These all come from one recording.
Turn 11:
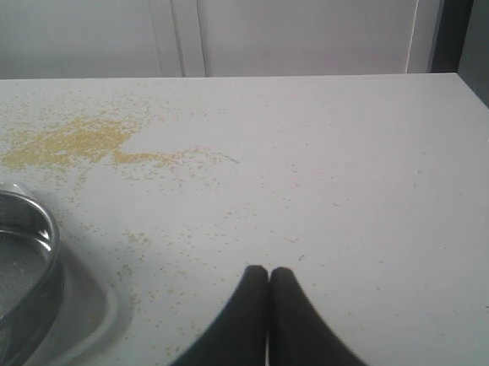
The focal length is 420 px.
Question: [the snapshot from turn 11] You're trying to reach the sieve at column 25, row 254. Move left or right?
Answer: left

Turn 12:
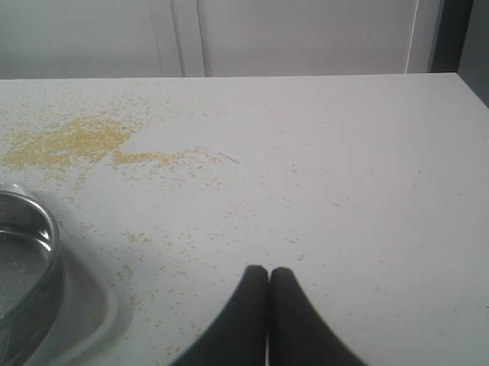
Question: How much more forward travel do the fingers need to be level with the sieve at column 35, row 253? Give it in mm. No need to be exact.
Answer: 218

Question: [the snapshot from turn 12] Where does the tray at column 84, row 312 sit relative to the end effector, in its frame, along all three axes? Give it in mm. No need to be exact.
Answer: 136 left, 128 down and 162 forward

